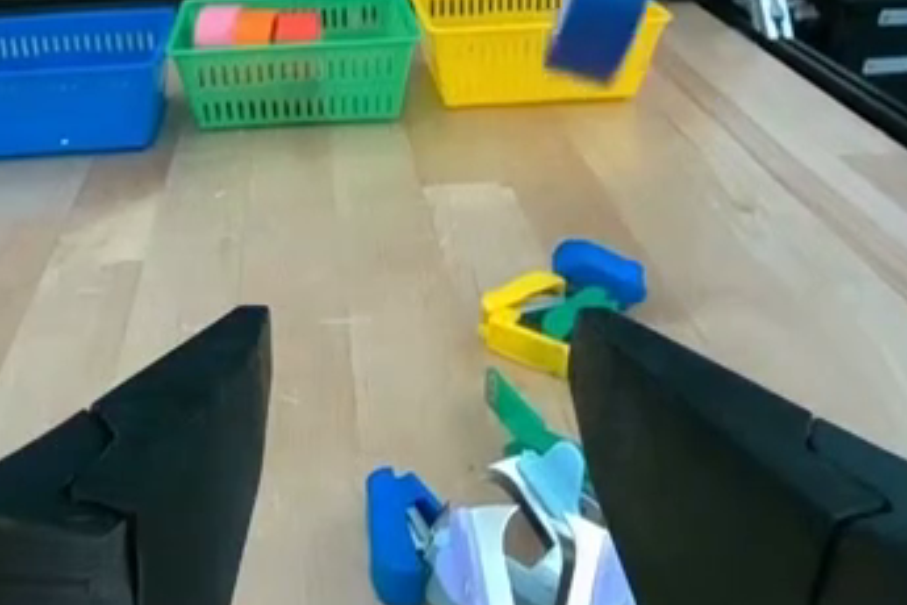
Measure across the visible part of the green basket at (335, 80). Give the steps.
True size ≈ 13.7 cm
Edges: (177, 64), (411, 52)
Size in pixels = sqrt((411 - 177)^2 + (64 - 52)^2) = 234 px
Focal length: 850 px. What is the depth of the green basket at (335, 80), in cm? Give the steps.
Distance = focal length * true size / size in pixels = 850 * 13.7 / 234 = 49.8 cm
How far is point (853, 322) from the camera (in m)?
0.333
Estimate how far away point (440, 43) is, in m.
0.516
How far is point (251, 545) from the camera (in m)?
0.259
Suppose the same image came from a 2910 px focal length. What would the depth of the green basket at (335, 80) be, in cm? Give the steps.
Distance = focal length * true size / size in pixels = 2910 * 13.7 / 234 = 170.4 cm
